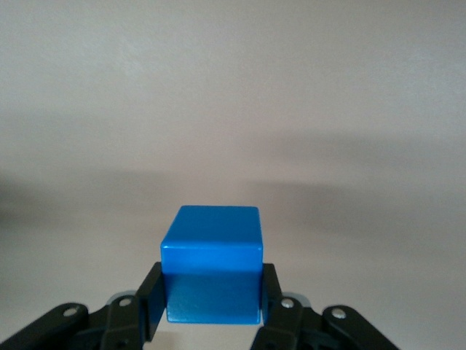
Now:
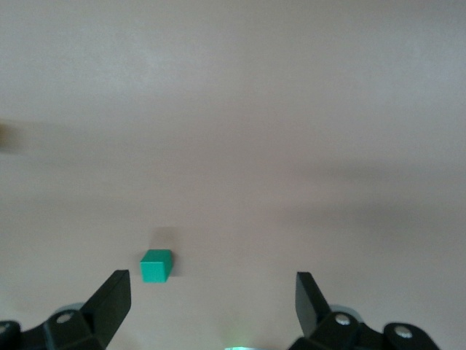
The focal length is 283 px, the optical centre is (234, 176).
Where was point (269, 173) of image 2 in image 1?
[317, 275]
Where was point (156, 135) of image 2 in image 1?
[155, 212]
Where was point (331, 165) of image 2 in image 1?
[408, 269]
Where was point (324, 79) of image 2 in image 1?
[416, 153]
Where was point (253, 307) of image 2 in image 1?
out of view
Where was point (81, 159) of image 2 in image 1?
[45, 236]
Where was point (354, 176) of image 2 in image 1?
[439, 287]
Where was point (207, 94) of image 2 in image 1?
[235, 161]
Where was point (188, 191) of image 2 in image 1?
hidden
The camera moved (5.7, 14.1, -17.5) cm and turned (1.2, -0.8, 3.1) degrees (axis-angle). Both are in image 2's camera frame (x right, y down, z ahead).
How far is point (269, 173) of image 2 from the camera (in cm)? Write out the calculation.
Same point in image 1: (317, 275)
Lens distortion: small
Corrected for the turn = (317, 275) rotated by (-1.2, 0.8, -3.1) degrees = (327, 277)
Disparity in y = 277 - 173 = 104 px
Pixels from centre = 277 - 176 = 101 px
Depth = (focal length · move down - pixels from centre · move ahead) / disparity = (283 · 14.1 - 101 · (-17.5)) / 104 = (3990.3 - (-1767.5)) / 104 = 5757.8 / 104 = 55.4 cm
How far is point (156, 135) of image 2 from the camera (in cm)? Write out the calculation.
Same point in image 1: (155, 212)
Lens distortion: small
Corrected for the turn = (155, 212) rotated by (-1.2, 0.8, -3.1) degrees = (161, 222)
Disparity in y = 222 - 135 = 87 px
Pixels from centre = 222 - 176 = 46 px
Depth = (focal length · move down - pixels from centre · move ahead) / disparity = (283 · 14.1 - 46 · (-17.5)) / 87 = (3990.3 - (-805)) / 87 = 4795.3 / 87 = 55.1 cm
